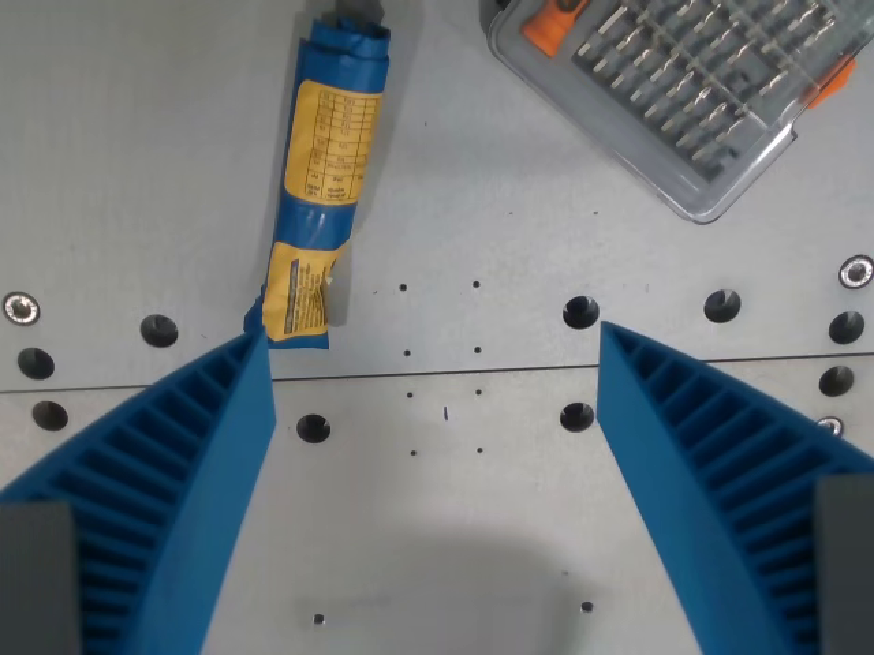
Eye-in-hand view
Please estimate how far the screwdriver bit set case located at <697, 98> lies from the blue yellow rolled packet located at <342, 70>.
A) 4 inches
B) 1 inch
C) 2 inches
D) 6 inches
D)

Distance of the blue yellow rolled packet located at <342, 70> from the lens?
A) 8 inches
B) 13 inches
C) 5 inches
B)

